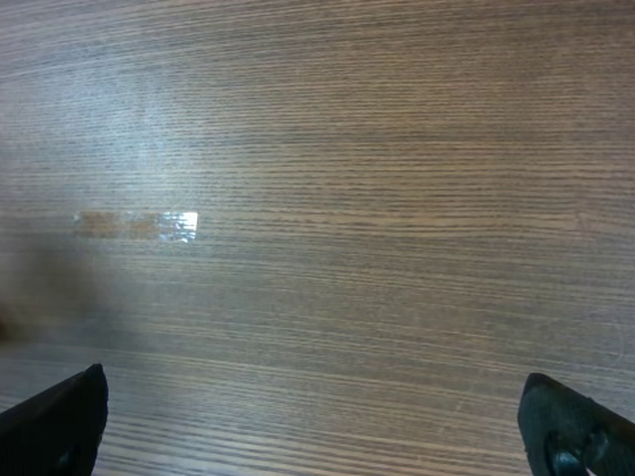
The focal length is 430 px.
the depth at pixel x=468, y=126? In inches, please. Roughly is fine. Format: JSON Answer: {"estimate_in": 9}
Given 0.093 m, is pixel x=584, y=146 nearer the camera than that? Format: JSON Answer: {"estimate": false}
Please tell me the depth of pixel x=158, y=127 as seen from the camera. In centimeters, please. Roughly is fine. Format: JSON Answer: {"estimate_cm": 26}
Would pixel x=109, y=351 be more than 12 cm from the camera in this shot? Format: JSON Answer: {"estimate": true}
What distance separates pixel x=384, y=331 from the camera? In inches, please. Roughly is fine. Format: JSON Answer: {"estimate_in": 10}
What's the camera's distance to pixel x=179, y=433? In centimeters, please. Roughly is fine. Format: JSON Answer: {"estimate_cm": 28}
